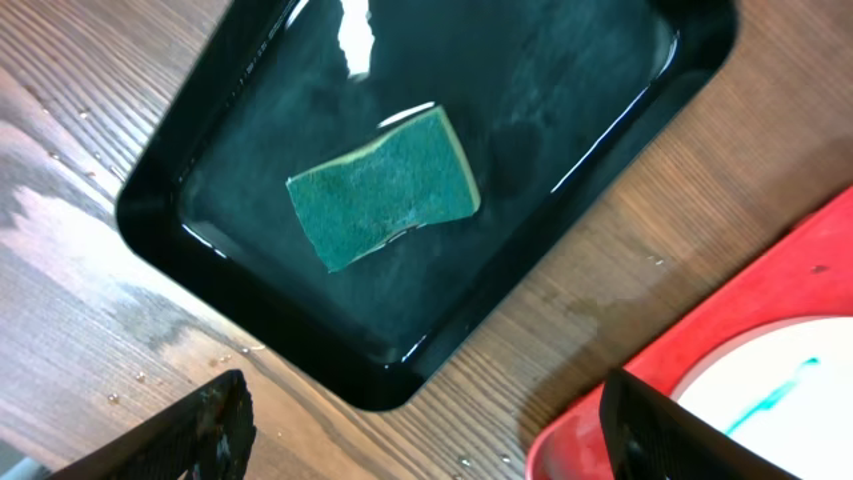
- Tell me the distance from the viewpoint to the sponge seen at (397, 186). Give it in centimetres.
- 22.0 centimetres
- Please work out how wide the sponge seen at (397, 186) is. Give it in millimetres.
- 48 millimetres
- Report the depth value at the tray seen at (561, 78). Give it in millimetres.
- 227 millimetres
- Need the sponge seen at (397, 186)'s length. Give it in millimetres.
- 91 millimetres
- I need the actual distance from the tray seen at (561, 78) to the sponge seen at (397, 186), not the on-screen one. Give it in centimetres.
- 10.3 centimetres
